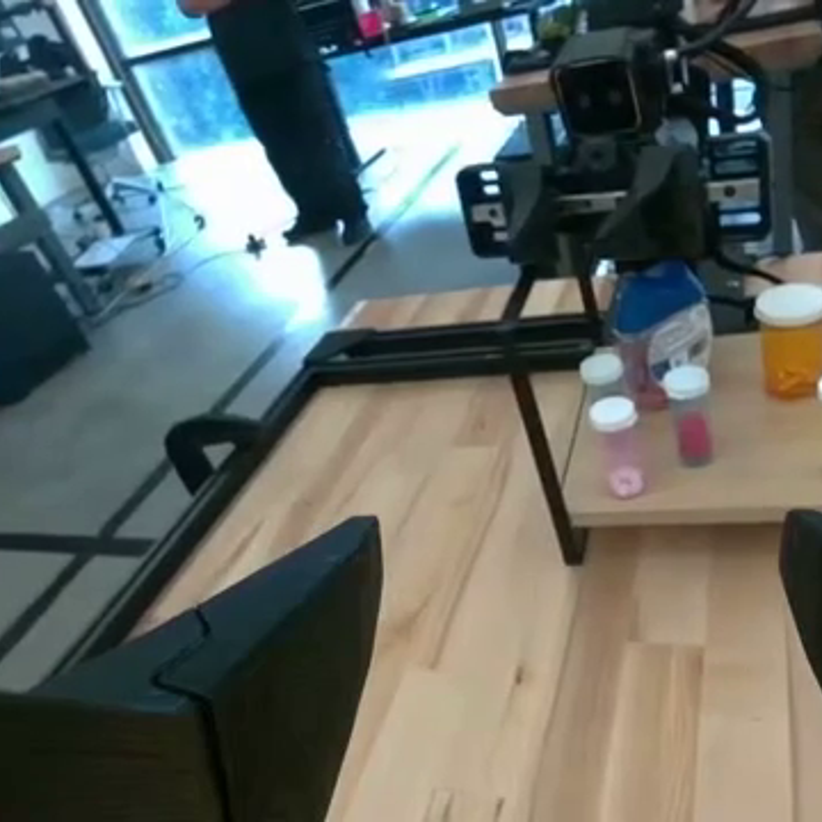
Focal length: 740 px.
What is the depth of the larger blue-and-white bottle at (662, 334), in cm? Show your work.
Actual span ~ 6.7 cm
Edge pixels: (616, 347), (711, 321)
Span in pixels = sqrt((711 - 616)**2 + (347 - 321)**2) = 98 px
Depth = focal length * actual span / span in pixels = 740 * 6.7 / 98 = 50.6 cm
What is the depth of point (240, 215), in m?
4.215
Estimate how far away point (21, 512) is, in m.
2.356
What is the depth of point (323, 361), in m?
0.775
